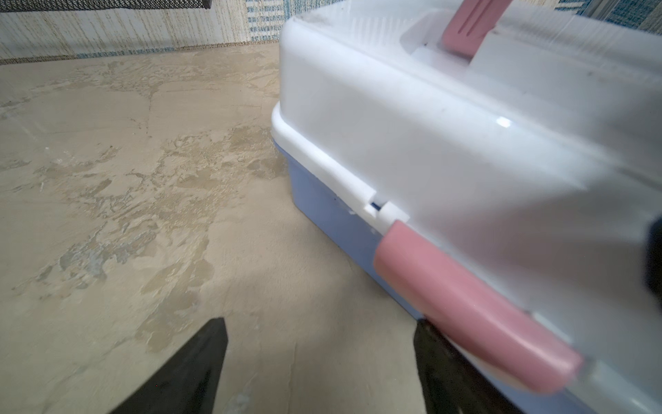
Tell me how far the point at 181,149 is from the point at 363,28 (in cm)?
22.0

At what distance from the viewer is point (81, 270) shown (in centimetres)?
17.1

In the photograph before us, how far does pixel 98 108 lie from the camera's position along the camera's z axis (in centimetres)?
28.7

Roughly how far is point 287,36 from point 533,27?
0.375 feet

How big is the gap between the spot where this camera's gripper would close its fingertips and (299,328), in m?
0.06

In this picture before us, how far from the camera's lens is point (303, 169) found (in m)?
0.14

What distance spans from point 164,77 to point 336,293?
14.45 inches

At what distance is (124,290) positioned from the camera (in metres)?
0.16

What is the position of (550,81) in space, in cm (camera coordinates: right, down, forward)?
(9.6, -4.6, 9.6)

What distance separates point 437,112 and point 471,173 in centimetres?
2.1

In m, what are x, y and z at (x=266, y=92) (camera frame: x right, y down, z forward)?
(-0.069, -0.135, 0.313)

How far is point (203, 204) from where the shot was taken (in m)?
0.21

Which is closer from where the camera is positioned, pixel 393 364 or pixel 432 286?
pixel 432 286

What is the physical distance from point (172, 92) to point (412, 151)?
342 mm

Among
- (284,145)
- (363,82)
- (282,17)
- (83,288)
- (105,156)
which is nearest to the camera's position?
(363,82)

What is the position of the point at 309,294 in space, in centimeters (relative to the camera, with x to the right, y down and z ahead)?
(-0.6, 6.2, 16.4)

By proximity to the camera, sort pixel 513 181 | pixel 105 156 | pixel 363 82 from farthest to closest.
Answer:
pixel 105 156
pixel 363 82
pixel 513 181

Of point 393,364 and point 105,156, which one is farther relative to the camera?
point 105,156

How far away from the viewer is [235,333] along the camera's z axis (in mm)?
149

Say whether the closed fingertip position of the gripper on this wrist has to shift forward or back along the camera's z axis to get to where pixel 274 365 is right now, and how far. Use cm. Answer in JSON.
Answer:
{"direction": "forward", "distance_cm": 4.5}

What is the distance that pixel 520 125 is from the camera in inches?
2.59

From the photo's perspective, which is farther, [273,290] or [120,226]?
[120,226]

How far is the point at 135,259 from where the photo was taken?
6.93 inches

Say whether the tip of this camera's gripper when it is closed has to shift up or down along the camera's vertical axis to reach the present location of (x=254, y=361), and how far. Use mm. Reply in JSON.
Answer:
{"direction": "down", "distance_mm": 41}

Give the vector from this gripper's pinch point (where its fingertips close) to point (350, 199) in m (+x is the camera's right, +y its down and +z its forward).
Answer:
(0.017, -0.051, 0.022)

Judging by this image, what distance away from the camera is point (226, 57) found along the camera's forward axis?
37.3 cm

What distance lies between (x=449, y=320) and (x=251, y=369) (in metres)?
0.12
